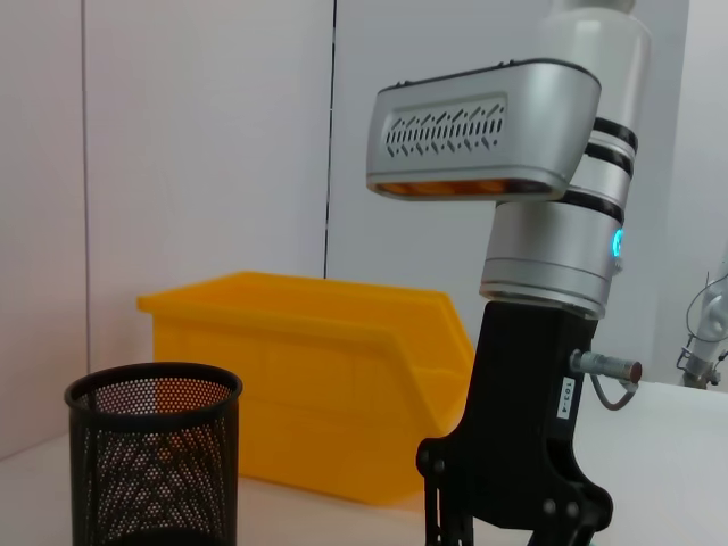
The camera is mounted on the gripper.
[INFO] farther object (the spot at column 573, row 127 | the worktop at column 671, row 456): the worktop at column 671, row 456
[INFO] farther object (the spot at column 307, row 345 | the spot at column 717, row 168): the spot at column 717, row 168
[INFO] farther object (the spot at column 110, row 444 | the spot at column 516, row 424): the spot at column 110, row 444
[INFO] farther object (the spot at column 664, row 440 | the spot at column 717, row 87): the spot at column 717, row 87
